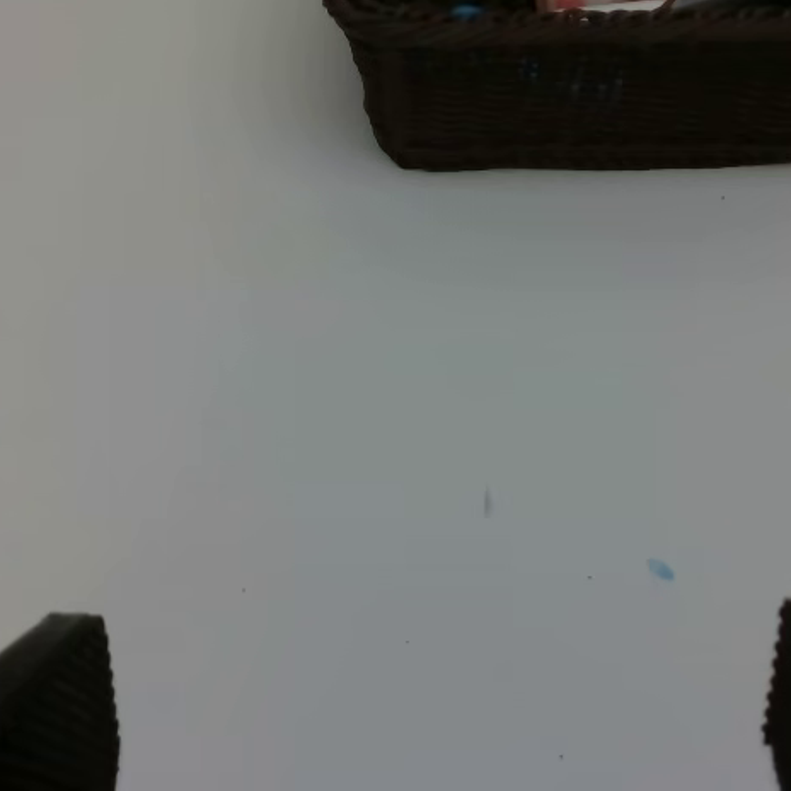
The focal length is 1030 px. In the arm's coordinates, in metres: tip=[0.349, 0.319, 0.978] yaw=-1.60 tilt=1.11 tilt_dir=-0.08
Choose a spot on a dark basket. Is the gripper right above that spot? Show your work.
Dark basket: at (515, 87)
Going straight down, the gripper lands: below the picture
Error right in the picture ≈ 0.063 m
Error up in the picture ≈ 0.363 m
Picture right, in the arm's axes = (cos(yaw), sin(yaw)) = (cos(-1.60), sin(-1.60)) = (-0.029, -1.000)
Picture up, in the arm's axes = (-sin(yaw), cos(yaw)) = (1.000, -0.029)
Move = error right × picture right + error up × picture up = 0.063 × (-0.029, -1.000) + 0.363 × (1.000, -0.029) = (0.361, -0.074) m
New position = tip + move = (0.349, 0.319) + (0.361, -0.074) = (0.710, 0.245) m
Length of the move = √(0.361² + (-0.074)²) = 0.369 m
Lined up (within 0.02 m)? 0.369 ≥ 0.02, so no
